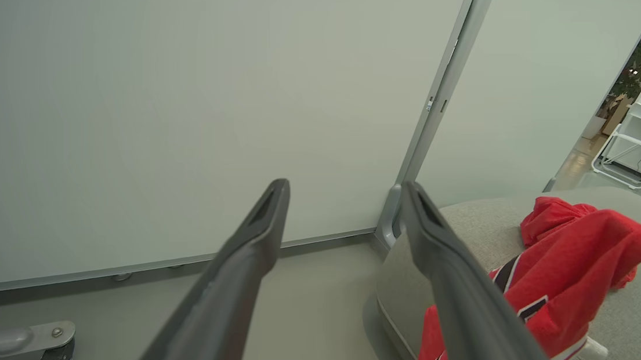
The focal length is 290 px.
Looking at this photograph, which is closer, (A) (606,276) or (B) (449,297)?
(B) (449,297)

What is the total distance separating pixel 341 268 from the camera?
31.57 inches

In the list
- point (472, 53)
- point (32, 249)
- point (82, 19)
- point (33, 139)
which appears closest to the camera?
point (82, 19)

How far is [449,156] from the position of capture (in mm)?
840

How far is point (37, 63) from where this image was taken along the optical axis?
359 millimetres

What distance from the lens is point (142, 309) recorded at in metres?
0.589

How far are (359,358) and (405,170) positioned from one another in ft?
1.574

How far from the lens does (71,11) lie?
13.60 inches

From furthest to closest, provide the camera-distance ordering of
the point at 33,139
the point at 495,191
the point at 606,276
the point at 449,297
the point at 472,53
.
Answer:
the point at 495,191 > the point at 472,53 > the point at 33,139 > the point at 606,276 > the point at 449,297

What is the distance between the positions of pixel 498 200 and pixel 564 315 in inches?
18.69

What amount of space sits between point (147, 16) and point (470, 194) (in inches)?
40.85

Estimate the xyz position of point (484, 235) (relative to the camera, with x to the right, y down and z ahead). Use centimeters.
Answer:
(27.8, 9.4, 46.4)

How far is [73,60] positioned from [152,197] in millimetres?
244

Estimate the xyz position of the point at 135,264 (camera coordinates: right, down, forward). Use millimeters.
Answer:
(-371, 170, 581)

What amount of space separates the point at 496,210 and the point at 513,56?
0.476 meters

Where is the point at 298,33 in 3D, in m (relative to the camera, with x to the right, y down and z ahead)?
(-0.037, -0.251, 0.476)

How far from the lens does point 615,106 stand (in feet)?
10.822

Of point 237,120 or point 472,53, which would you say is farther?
point 472,53

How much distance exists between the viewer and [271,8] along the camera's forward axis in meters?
0.438

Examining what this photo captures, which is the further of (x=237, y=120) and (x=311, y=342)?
(x=311, y=342)

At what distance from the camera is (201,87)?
45.9 cm

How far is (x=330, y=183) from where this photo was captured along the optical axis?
0.693 metres

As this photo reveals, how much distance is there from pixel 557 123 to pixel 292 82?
3.539ft
